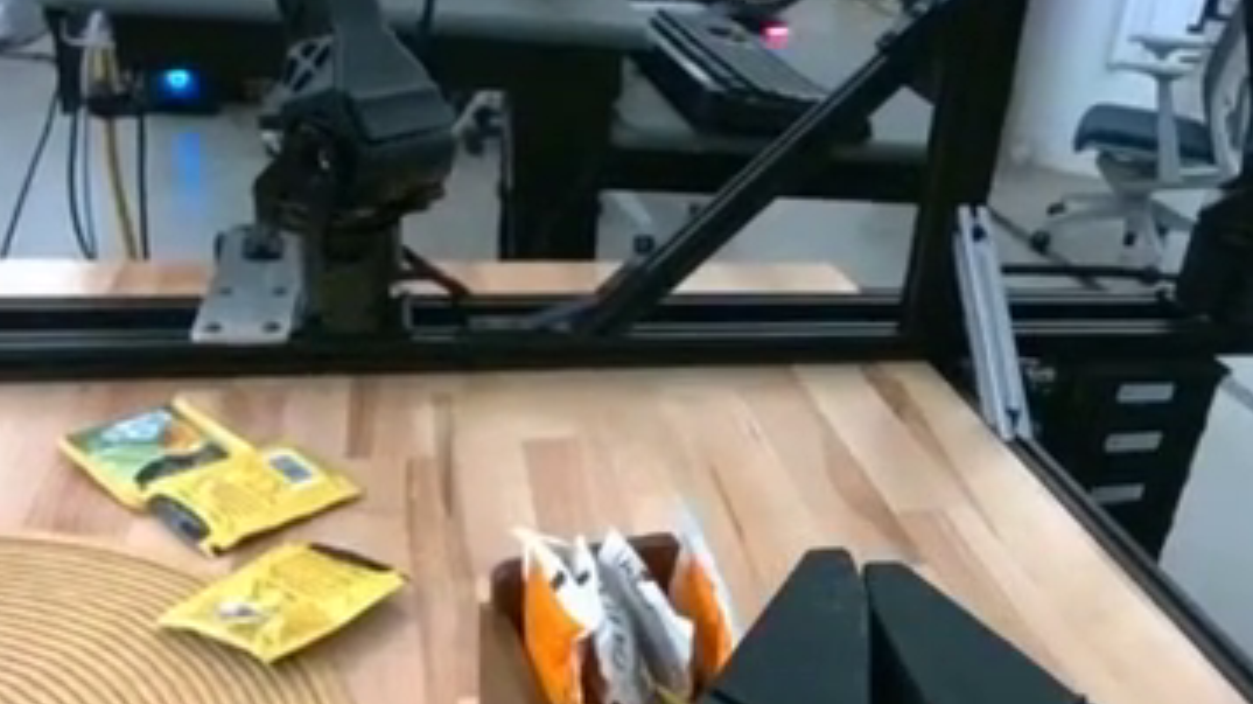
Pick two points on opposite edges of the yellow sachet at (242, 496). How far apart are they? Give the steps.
Actual span ≈ 7.0 cm
Edge pixels: (171, 525), (320, 465)
Span in pixels = √((320 − 171)² + (525 − 465)²) = 161 px
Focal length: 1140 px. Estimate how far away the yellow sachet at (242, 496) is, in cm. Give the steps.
Depth = focal length × actual span / span in pixels = 1140 × 7.0 / 161 = 49.6 cm
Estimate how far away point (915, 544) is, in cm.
55.6
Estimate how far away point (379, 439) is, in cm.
58.6
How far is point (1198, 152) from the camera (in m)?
3.455
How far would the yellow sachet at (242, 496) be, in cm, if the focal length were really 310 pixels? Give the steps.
Depth = focal length × actual span / span in pixels = 310 × 7.0 / 161 = 13.5 cm
